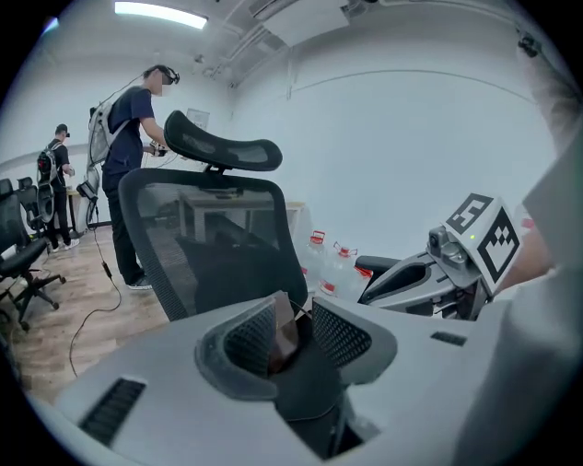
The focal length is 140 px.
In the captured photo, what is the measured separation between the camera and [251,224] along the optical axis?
17.58 inches

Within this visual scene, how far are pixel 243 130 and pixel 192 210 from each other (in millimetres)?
2440

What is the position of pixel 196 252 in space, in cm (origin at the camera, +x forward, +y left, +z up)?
(28.1, 21.7, -4.6)

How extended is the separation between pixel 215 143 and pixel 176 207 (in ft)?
0.68

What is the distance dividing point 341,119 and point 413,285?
4.649ft

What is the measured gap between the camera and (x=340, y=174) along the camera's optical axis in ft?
3.56

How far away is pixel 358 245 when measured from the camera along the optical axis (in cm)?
105.2

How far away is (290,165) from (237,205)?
1.20 m

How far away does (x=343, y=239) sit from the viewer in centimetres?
113.5

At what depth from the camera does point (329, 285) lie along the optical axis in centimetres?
98.9

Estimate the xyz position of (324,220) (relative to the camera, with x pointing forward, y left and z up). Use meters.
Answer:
(1.233, -0.301, 0.113)

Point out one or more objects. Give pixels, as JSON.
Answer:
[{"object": "bag", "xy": [284, 328]}]

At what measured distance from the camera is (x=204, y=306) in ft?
0.82

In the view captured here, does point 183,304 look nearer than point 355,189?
Yes

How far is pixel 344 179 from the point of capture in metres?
1.07

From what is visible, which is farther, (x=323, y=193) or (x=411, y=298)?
(x=323, y=193)

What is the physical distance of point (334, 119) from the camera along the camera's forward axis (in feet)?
3.36

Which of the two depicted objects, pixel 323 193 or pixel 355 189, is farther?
pixel 323 193
